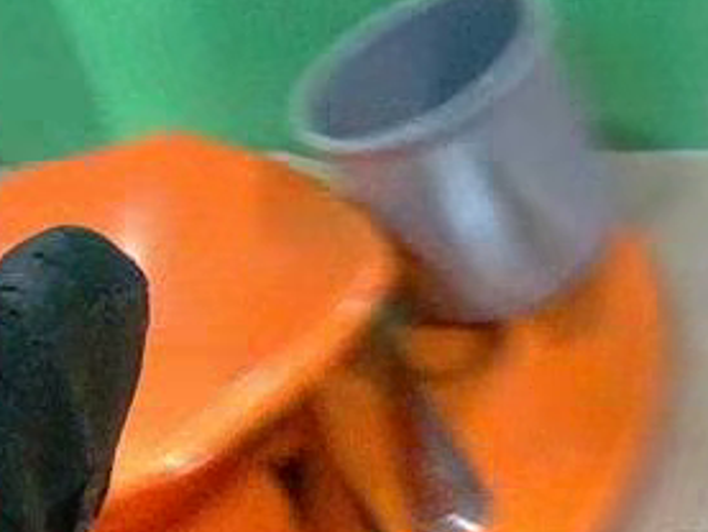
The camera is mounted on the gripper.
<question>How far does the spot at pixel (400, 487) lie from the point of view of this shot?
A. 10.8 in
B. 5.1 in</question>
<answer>A</answer>
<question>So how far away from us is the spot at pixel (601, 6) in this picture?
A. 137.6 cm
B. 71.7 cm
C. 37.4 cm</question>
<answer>C</answer>
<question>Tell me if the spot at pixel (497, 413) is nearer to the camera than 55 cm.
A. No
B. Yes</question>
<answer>B</answer>
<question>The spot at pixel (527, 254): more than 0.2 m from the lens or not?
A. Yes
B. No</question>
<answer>A</answer>
